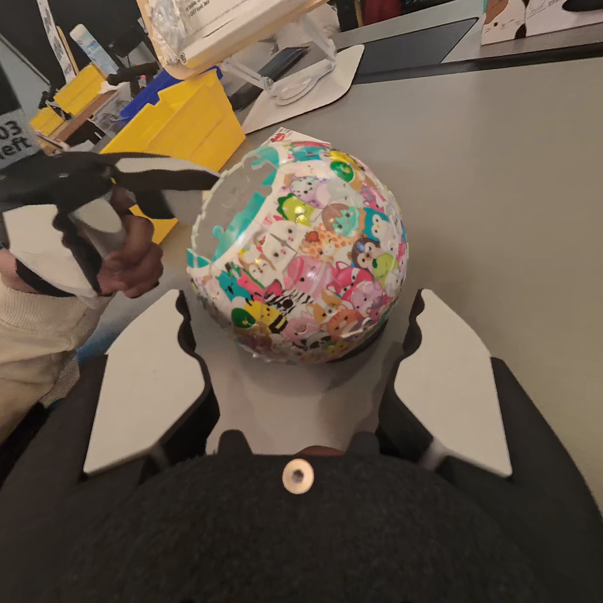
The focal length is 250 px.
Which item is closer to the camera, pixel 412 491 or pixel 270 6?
pixel 412 491

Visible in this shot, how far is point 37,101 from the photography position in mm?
3272

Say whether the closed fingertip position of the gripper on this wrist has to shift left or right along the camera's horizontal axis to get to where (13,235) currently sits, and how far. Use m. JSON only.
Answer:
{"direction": "left", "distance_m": 0.159}

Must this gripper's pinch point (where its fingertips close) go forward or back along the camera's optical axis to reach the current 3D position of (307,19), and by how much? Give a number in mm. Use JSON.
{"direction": "forward", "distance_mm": 195}

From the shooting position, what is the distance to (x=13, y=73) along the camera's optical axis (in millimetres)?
3065

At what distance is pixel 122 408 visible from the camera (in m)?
0.065

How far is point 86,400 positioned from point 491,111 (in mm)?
366

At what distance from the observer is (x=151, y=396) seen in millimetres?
68

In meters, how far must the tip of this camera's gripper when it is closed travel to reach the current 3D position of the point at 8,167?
0.234

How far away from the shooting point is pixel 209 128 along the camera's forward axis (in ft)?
1.357

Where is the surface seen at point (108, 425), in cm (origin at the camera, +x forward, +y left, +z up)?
(6.1, 4.7, -3.0)

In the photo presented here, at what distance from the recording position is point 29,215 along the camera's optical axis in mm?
153

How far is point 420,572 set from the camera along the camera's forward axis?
38 mm

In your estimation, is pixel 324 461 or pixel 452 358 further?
pixel 452 358

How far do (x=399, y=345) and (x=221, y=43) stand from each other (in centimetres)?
44.6

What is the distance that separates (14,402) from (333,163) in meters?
0.418

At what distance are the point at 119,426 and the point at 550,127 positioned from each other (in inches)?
13.32

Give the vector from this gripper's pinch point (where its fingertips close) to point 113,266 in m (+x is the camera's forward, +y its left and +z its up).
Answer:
(0.071, 0.159, 0.020)

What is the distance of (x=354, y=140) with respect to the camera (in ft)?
1.057

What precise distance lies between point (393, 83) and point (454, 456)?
0.450 m

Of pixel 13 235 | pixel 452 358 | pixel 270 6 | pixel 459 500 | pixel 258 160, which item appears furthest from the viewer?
pixel 270 6

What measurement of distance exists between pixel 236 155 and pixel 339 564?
529 millimetres

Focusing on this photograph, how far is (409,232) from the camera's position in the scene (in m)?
0.221

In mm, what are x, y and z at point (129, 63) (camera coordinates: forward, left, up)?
(2738, 1858, 2575)

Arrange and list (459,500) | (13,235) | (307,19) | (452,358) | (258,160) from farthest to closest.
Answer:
(307,19), (13,235), (258,160), (452,358), (459,500)

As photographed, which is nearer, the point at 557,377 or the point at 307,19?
the point at 557,377

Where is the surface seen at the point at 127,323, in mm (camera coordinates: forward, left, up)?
(352, 242, -30)
